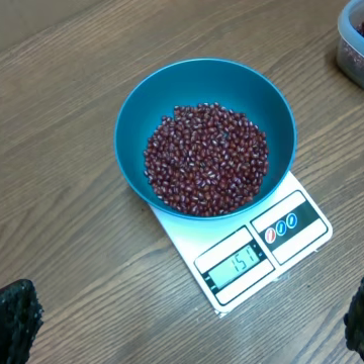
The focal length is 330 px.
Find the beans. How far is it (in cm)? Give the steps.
Pixel: (205, 160)
Opposite edges: (145, 159), (267, 159)
Size in the image = 267 - 145 = 122 px
True size: about 12.9 cm
Distance from the camera = focal length * true size / size in the image = 330 * 12.9 / 122 = 34.9 cm
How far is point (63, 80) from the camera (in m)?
0.46
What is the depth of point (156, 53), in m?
0.47
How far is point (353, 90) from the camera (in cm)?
43.5
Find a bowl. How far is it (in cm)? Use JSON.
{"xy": [275, 107], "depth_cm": 32.6}
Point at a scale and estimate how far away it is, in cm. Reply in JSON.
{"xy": [264, 248], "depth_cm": 34.5}
